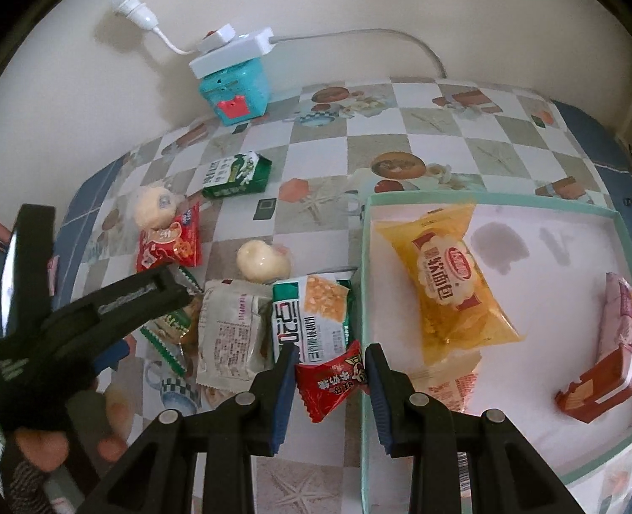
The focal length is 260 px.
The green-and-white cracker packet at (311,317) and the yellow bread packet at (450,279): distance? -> 8.7 cm
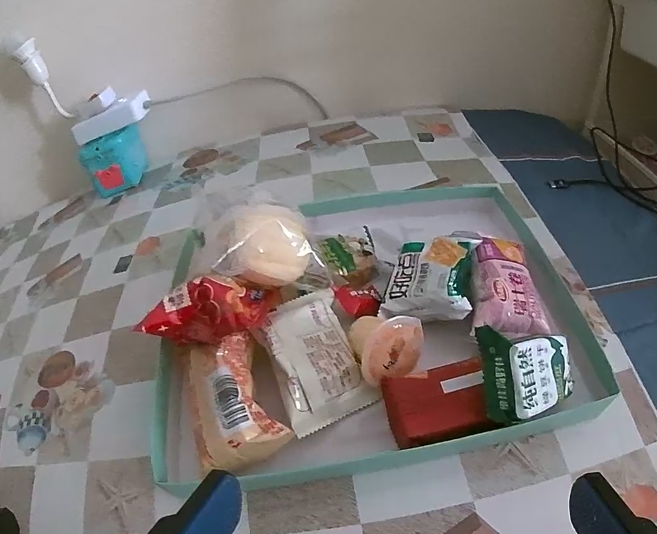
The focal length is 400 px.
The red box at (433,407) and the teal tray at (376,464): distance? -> 4.5 cm
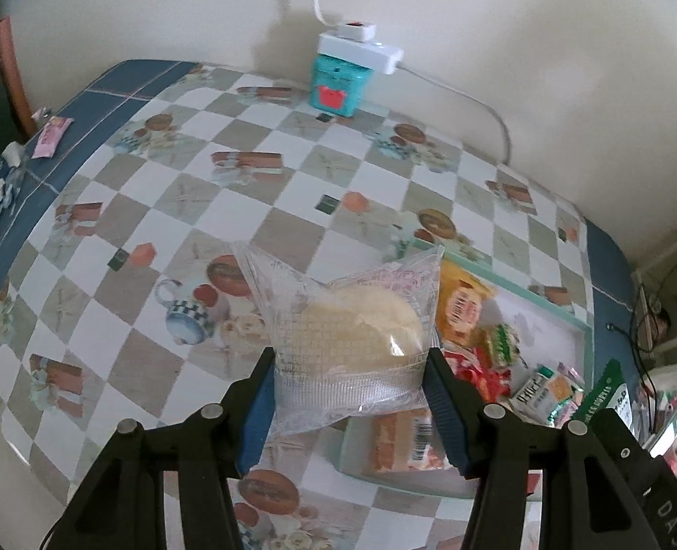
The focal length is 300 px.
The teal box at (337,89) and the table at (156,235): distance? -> 30.5 cm
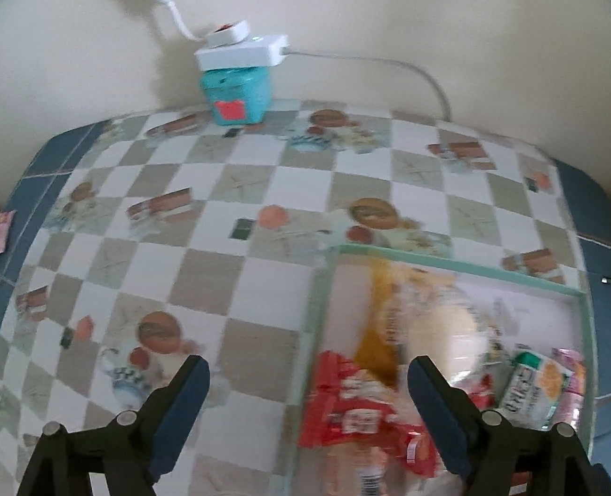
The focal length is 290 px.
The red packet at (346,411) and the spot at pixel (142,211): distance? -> 31.3 cm
